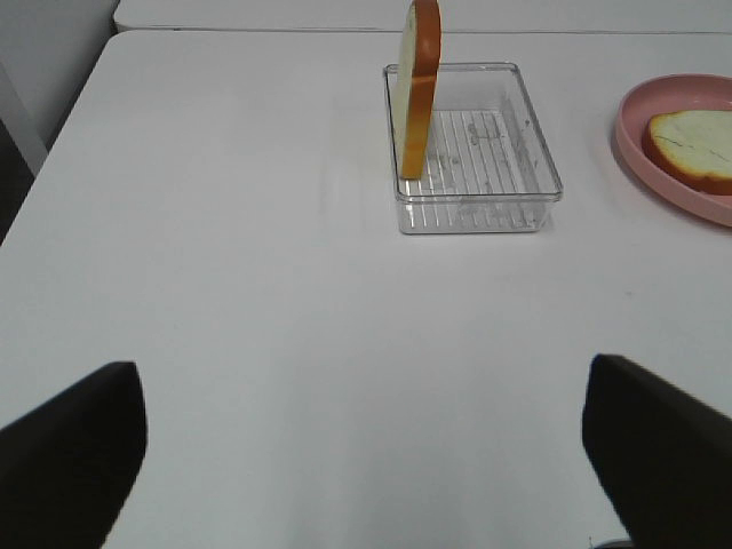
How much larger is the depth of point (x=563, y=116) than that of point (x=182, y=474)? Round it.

10 inches

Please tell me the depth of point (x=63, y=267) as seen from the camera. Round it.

18 inches

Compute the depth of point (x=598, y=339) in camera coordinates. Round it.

16 inches

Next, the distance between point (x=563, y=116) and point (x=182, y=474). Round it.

19 inches

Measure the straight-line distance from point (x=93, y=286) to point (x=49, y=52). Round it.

12 inches

